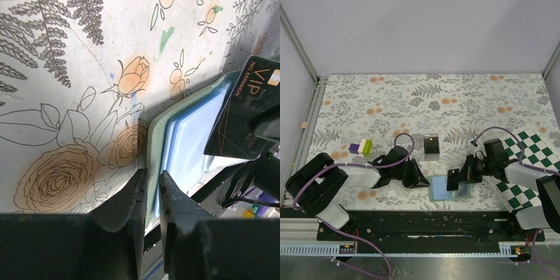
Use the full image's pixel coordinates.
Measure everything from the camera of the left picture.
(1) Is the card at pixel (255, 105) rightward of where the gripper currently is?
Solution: yes
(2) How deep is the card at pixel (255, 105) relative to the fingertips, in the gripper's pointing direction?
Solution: 0.059m
